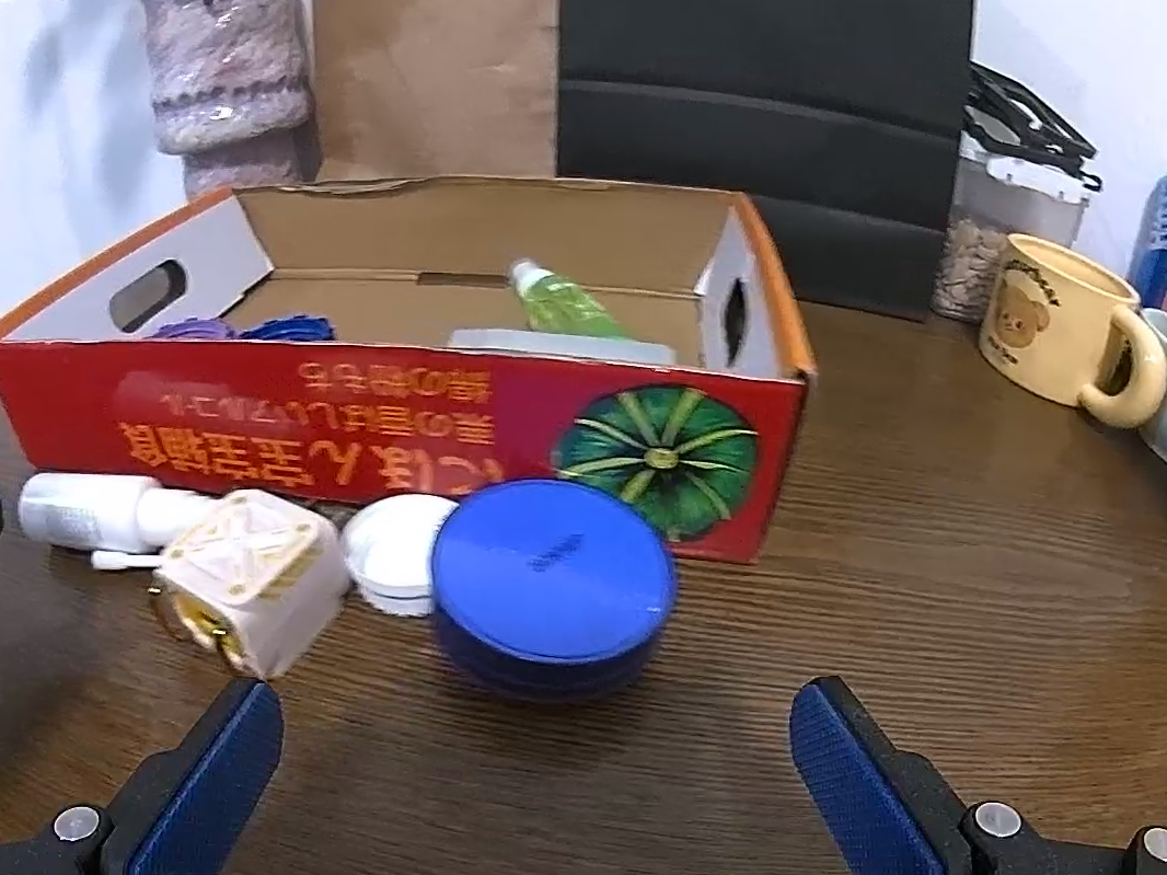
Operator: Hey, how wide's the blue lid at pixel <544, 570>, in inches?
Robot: 2.5 inches
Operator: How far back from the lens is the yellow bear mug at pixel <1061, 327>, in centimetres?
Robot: 28.6 centimetres
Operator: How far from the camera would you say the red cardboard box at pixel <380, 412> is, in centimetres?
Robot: 19.7 centimetres
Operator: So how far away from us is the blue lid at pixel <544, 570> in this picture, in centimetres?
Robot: 17.2 centimetres
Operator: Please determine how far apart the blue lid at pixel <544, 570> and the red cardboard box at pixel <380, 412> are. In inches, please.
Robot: 2.8 inches
